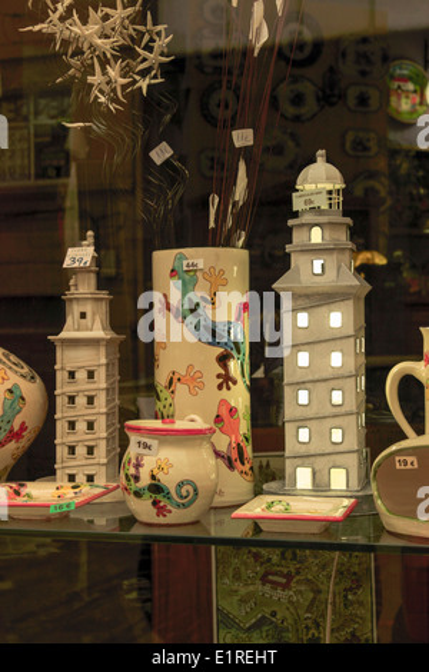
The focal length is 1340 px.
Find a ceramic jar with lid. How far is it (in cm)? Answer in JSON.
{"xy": [169, 471], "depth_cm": 129.3}
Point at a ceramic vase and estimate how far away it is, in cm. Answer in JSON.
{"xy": [208, 353], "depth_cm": 138.6}
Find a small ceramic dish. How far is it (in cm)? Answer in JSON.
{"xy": [295, 512], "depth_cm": 129.5}
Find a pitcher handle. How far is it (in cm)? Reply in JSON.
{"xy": [393, 392], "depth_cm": 130.5}
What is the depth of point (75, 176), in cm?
166.7
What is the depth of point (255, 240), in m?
1.609
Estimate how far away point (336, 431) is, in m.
1.367
